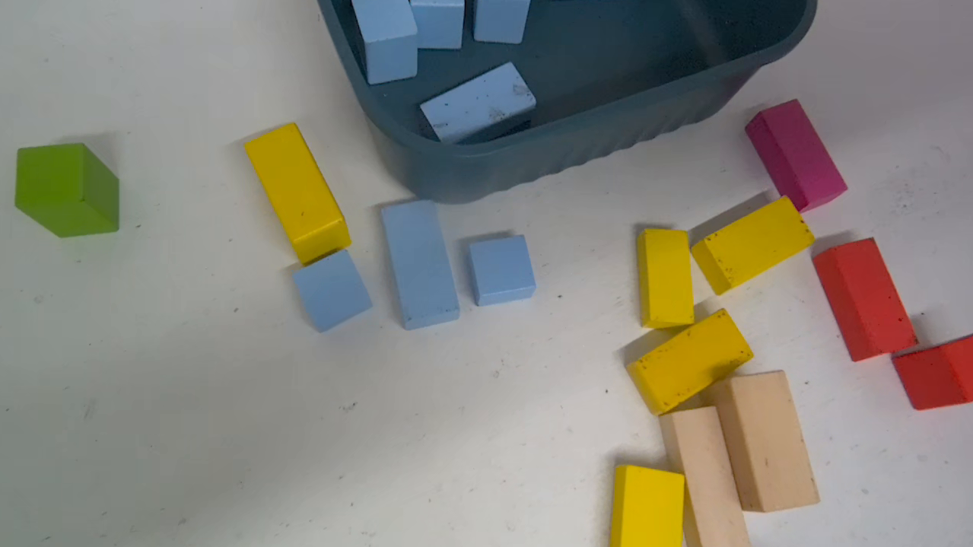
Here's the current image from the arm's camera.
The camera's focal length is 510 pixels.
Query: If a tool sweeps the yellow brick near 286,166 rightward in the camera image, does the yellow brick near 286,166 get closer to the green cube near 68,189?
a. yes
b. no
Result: b
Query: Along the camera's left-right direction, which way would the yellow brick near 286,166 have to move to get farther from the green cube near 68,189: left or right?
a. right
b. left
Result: a
